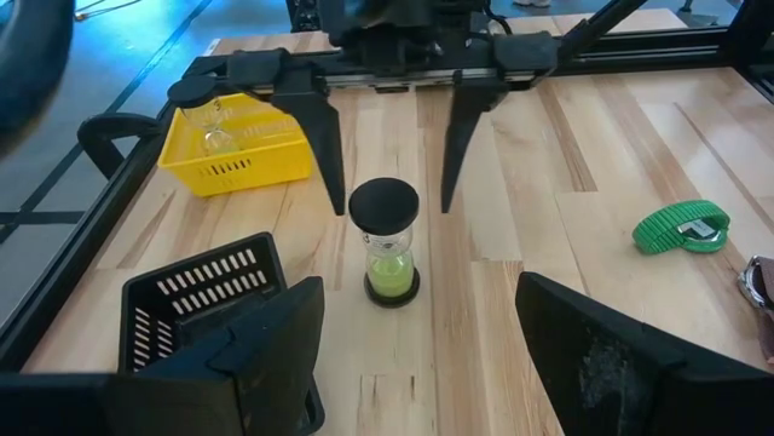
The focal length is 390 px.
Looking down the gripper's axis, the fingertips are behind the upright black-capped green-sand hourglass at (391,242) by 0.14 metres.
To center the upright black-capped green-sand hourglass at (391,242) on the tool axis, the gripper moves 0.01 metres to the left and 0.04 metres down.
